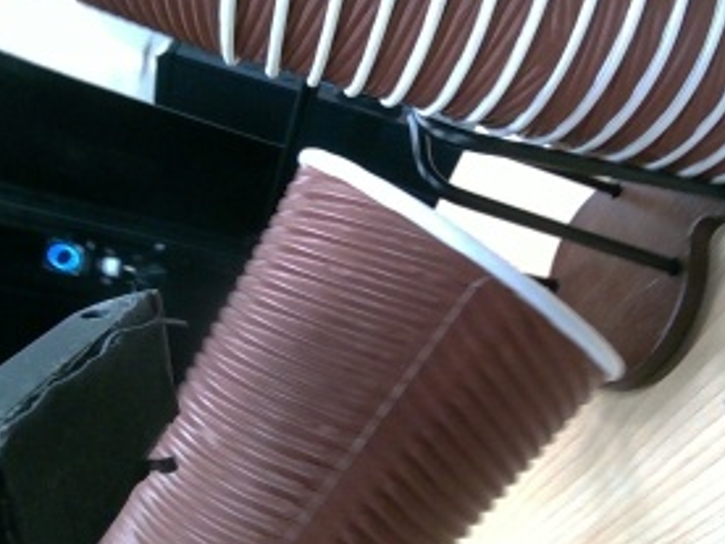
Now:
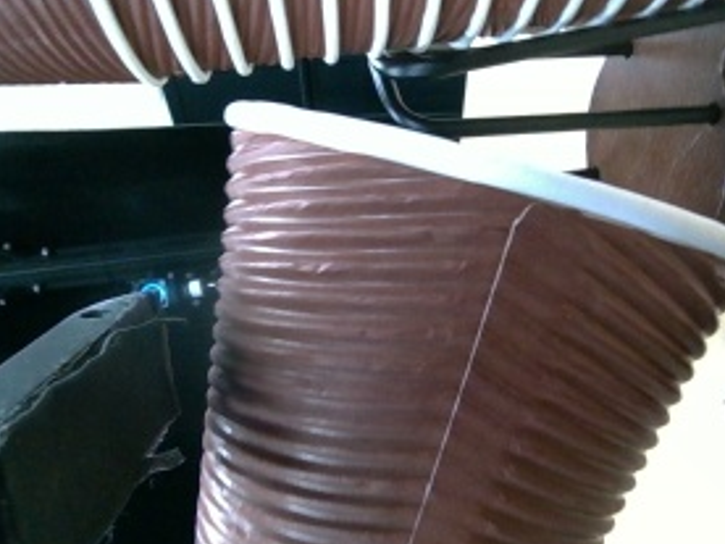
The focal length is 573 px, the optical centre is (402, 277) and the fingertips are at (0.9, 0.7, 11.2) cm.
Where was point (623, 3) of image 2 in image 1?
[637, 152]
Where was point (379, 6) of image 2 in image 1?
[454, 77]
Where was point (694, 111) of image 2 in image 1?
[658, 259]
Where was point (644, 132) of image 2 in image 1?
[611, 261]
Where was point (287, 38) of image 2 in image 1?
[367, 71]
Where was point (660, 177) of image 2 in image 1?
[611, 306]
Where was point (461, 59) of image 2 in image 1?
[494, 144]
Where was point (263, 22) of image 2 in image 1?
[355, 51]
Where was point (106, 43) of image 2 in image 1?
[215, 11]
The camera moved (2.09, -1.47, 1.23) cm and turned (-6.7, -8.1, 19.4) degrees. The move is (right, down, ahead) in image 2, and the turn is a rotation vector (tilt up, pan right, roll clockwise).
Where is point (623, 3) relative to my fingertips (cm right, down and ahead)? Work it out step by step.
Same point in image 1: (637, 152)
Lens distortion: small
Corrected for the turn = (637, 152) rotated by (6.7, 8.1, -19.4) degrees = (674, -25)
Disparity in x = 674 - 623 = 51 px
Pixels from centre = 674 - 402 = 272 px
Depth = (focal length * move right - pixels from centre * move ahead) / disparity = (573 * 2.09 - 272 * 1.23) / 51 = (1197.57 - 334.56) / 51 = 863.01 / 51 = 16.9 cm
Right of the camera = (x - centre x) * depth / focal length = (623 - 402) * 16.9 / 573 = 6.5 cm
Down from the camera = (y - centre y) * depth / focal length = (3 - 277) * 16.9 / 573 = -8.1 cm
From the fingertips = (right, down, depth) - fingertips = (6.5, -8.1, 16.9) - (0.9, 0.7, 11.2) = (5.6, -8.8, 5.7) cm
Between the fingers? no
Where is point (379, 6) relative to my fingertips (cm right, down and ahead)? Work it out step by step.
Same point in image 1: (454, 77)
Lens distortion: small
Corrected for the turn = (454, 77) rotated by (6.7, 8.1, -19.4) degrees = (454, -25)
Disparity in x = 454 - 379 = 75 px
Pixels from centre = 454 - 402 = 52 px
Depth = (focal length * move right - pixels from centre * move ahead) / disparity = (573 * 2.09 - 52 * 1.23) / 75 = (1197.57 - 63.96) / 75 = 1133.61 / 75 = 15.1 cm
Right of the camera = (x - centre x) * depth / focal length = (379 - 402) * 15.1 / 573 = -0.6 cm
Down from the camera = (y - centre y) * depth / focal length = (6 - 277) * 15.1 / 573 = -7.1 cm
From the fingertips = (right, down, depth) - fingertips = (-0.6, -7.1, 15.1) - (0.9, 0.7, 11.2) = (-1.5, -7.8, 3.9) cm
Between the fingers? no
